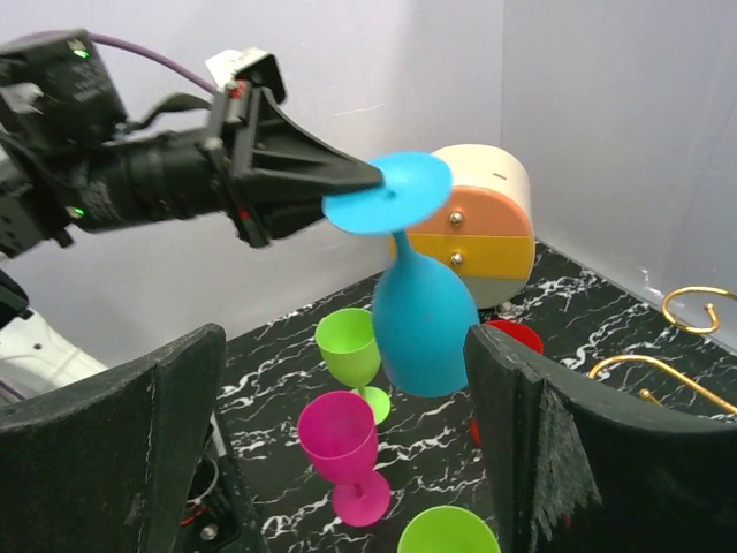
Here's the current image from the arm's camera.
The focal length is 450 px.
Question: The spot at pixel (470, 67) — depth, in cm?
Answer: around 84.5 centimeters

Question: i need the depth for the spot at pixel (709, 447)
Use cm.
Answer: around 4.8 centimeters

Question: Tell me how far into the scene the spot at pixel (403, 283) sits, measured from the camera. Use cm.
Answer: around 30.1 centimeters

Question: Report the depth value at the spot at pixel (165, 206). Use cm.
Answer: around 28.7 centimeters

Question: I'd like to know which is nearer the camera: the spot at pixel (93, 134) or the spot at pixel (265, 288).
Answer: the spot at pixel (93, 134)

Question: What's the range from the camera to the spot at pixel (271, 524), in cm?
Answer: around 56.8 centimeters

